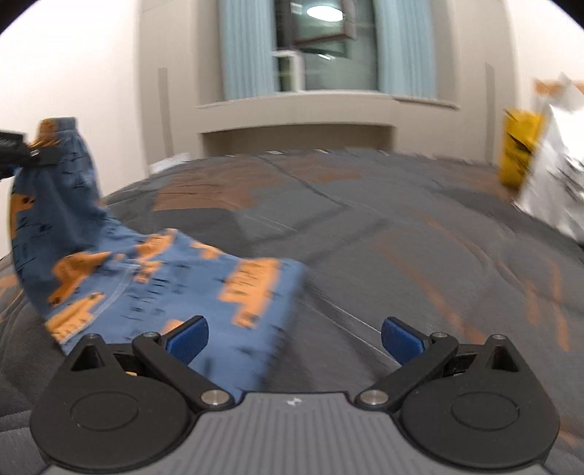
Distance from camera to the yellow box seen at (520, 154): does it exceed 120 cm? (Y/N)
N
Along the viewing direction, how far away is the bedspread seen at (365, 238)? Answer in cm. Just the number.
36.7
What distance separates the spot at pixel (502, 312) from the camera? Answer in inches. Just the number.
8.1
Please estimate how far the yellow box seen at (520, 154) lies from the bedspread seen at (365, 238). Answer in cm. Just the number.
62.9
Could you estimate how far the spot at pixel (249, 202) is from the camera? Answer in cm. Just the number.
53.8
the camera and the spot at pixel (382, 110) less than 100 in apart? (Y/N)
Y
